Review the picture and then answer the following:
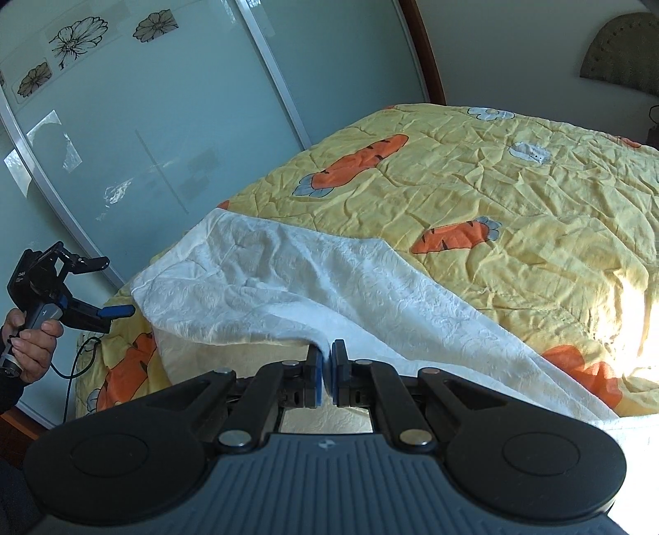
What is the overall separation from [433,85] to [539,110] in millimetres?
541

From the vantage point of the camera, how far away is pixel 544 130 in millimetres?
391

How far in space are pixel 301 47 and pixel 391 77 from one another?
1.543 ft

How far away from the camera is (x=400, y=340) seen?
0.724 ft

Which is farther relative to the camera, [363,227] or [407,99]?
[407,99]

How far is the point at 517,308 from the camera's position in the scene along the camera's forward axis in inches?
8.28

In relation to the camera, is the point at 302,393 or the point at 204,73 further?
the point at 204,73

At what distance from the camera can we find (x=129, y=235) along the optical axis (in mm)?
742

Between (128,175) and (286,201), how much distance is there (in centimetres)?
54.7

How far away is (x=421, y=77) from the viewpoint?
1218 millimetres

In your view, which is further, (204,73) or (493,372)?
(204,73)

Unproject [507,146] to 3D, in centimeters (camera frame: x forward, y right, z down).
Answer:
(38.7, 27.8, -20.3)

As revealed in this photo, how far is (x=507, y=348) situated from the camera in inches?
7.09

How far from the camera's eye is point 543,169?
12.58 inches

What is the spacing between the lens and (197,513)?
1.35 inches

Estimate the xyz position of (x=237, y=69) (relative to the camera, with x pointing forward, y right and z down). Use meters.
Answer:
(0.738, -0.272, -0.622)

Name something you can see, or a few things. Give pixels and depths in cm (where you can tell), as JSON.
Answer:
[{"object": "yellow carrot-print bedspread", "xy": [515, 193], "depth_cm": 30.7}, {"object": "cable", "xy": [78, 362]}, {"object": "frosted sliding wardrobe door", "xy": [144, 123], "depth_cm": 65.0}]

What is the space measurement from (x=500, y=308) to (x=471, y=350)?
55 millimetres
